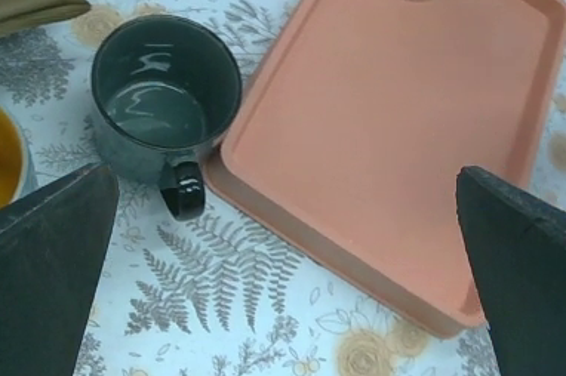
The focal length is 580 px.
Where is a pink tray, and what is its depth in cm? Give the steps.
Position in the image: (383, 92)
Edges: (277, 41), (528, 181)
Size in pixels = √((528 − 277)² + (181 − 41)²) = 287 px
Physical size ≈ 23.6 cm
Depth = focal length × physical size ÷ size in pixels = 580 × 23.6 ÷ 287 = 47.7 cm
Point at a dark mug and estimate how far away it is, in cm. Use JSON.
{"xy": [165, 77], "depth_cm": 42.0}
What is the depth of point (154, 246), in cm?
39.1
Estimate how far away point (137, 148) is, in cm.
33.3
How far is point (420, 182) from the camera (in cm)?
46.0
